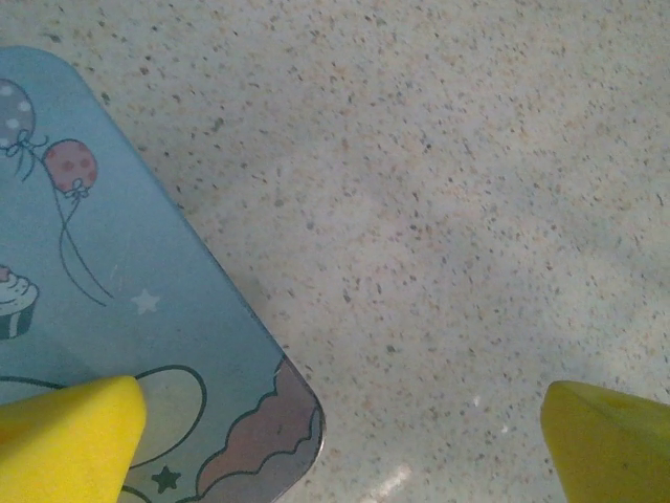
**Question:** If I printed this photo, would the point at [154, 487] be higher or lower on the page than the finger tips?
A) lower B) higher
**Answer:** A) lower

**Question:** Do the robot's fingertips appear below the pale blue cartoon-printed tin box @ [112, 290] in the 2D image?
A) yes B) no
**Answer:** A) yes

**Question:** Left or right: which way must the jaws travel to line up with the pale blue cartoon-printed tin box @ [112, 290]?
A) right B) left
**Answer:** B) left

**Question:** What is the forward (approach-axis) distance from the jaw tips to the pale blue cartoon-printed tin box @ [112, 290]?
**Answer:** 1.1 centimetres

